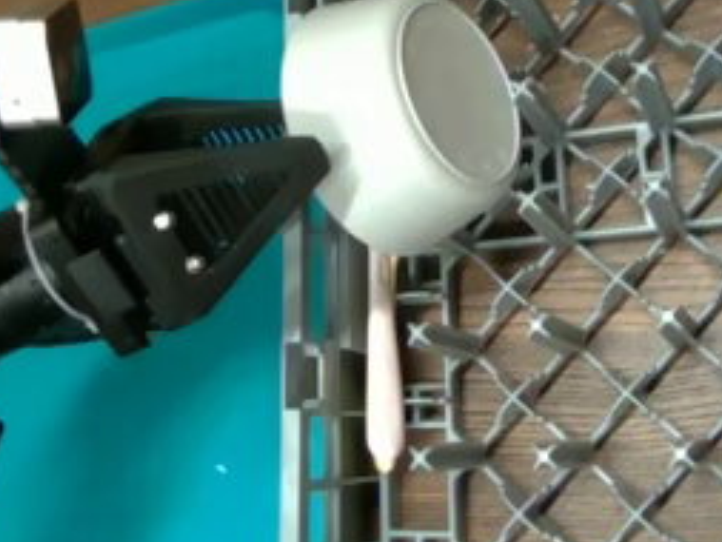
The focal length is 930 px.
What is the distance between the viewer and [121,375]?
572mm

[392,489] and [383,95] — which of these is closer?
[383,95]

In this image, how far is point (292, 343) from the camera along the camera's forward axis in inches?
16.44

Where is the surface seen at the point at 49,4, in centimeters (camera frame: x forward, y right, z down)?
(33.0, -11.3, -9.7)

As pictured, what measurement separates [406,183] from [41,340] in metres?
0.162

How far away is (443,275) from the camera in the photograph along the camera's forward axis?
482 mm

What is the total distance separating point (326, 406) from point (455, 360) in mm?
76

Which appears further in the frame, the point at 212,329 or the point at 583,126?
the point at 212,329

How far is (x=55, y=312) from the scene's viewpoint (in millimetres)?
364

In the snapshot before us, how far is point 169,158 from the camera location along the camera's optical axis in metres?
0.335

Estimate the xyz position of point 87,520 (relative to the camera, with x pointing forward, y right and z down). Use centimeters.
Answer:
(56.5, -16.3, 14.8)

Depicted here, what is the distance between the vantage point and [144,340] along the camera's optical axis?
35.7 centimetres

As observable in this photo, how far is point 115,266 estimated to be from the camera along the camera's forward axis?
0.348 meters

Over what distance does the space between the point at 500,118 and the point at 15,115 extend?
0.203 metres

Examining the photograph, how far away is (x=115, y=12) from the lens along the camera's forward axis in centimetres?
63.0

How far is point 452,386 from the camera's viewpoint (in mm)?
472

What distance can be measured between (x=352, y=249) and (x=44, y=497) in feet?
0.884

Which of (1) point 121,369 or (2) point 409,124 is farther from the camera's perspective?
(1) point 121,369

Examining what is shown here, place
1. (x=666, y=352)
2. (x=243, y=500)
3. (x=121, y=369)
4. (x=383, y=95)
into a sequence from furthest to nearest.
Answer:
(x=121, y=369), (x=243, y=500), (x=666, y=352), (x=383, y=95)

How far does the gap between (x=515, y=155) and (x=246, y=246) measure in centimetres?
13.3

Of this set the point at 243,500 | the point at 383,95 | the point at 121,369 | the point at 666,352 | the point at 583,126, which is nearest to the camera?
the point at 383,95

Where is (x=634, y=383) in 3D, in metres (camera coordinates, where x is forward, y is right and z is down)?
(0.428, 0.125, 0.051)

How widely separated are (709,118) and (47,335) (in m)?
0.317
